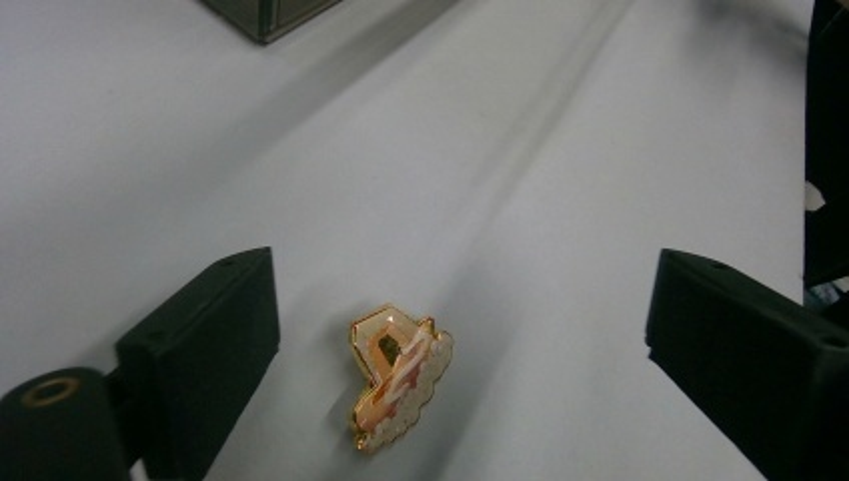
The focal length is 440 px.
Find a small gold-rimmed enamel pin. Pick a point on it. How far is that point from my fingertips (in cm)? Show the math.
Where the fingertips would meet: pixel (461, 269), depth ≈ 11.4 cm
Small gold-rimmed enamel pin: pixel (401, 349), depth ≈ 11.4 cm
Ahead = object depth − fingertip depth = 11.4 − 11.4 = 0.0 cm
Right of the fingertips ≈ -1.6 cm
Down from the fingertips ≈ 2.1 cm
Straight-line distance = √(ahead² + right² + down²) = √(0.0² + (-1.6)² + 2.1²) = 2.6 cm
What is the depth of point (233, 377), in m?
0.075
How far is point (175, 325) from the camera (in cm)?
6.2
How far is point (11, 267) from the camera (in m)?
0.100
